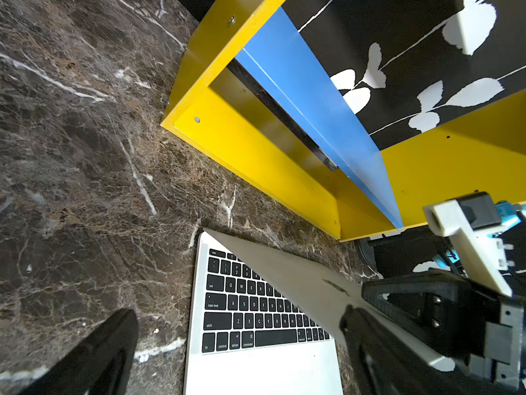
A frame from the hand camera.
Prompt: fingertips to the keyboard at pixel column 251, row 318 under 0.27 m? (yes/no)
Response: Yes.

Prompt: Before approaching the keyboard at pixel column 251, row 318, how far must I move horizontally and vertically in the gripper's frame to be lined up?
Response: Right: 0.014 m; down: 0.176 m.

